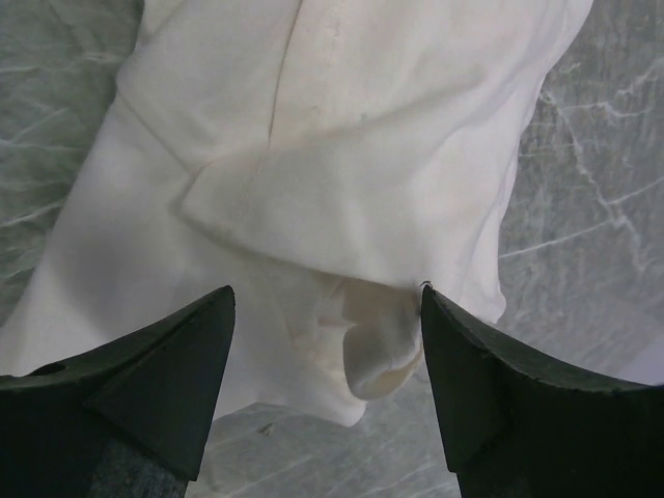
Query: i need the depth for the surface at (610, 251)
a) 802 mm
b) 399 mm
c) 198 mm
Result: b) 399 mm
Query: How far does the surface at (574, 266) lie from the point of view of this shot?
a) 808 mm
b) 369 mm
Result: b) 369 mm
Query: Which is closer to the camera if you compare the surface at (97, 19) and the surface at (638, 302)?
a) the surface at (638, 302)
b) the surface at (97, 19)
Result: b) the surface at (97, 19)
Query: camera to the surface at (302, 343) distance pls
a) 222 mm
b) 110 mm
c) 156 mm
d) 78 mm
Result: a) 222 mm
